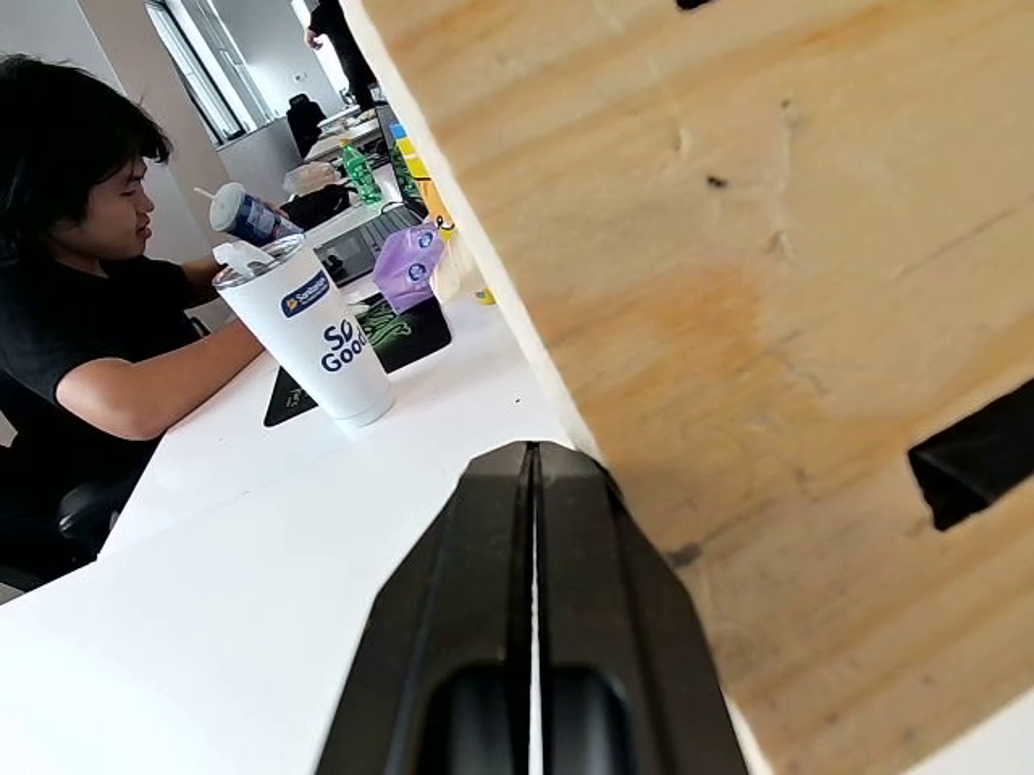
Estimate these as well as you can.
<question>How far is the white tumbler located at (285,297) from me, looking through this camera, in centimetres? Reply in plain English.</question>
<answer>Relative to the camera, the white tumbler located at (285,297) sits at a depth of 41.0cm.</answer>
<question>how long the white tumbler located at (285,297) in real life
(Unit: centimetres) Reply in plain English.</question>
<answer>The object referred to as the white tumbler located at (285,297) is roughly 17.1cm long.</answer>
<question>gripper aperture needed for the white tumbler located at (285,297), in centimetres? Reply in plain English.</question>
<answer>From the image, the width of the white tumbler located at (285,297) is estimated at 7.6cm.</answer>
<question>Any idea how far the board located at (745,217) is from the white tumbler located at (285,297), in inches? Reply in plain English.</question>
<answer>Measured in 3D, the distance from the board located at (745,217) to the white tumbler located at (285,297) is 16.2in.</answer>
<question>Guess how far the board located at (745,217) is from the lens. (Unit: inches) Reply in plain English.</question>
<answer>Looking through the camera, the board located at (745,217) is about 3.3in away.</answer>
